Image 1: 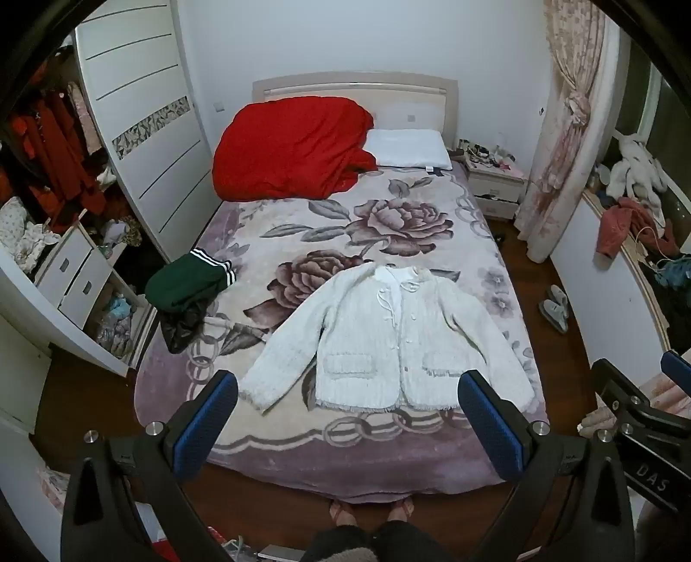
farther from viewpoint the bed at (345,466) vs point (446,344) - point (446,344)
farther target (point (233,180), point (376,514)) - point (233,180)
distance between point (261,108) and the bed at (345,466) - 174 centimetres
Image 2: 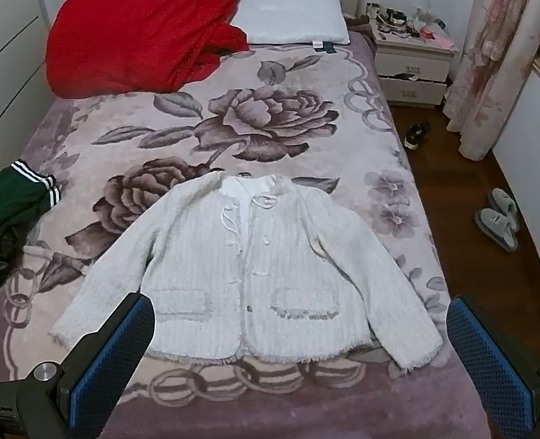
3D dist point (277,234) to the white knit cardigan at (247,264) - 11 centimetres
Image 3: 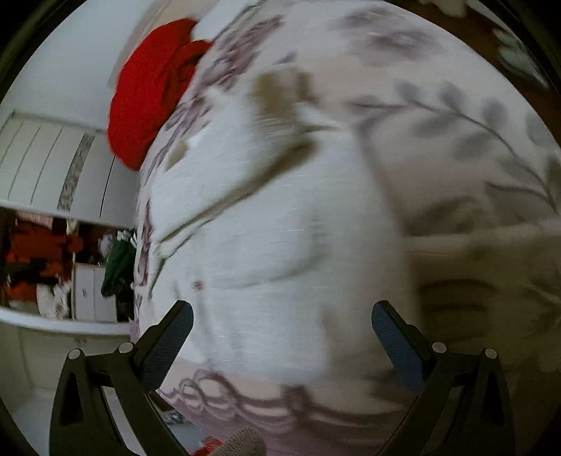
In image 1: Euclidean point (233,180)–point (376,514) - 167 centimetres
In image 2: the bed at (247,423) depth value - 60 centimetres
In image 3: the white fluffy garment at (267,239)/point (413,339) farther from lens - the white fluffy garment at (267,239)
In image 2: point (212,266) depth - 78 centimetres
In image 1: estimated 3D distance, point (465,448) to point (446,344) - 31 centimetres
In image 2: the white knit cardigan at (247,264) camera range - 79 centimetres
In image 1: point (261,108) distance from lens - 123 centimetres
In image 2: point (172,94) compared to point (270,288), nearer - point (270,288)
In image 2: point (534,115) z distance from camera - 117 centimetres
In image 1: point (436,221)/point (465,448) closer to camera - point (465,448)
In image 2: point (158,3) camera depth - 115 centimetres
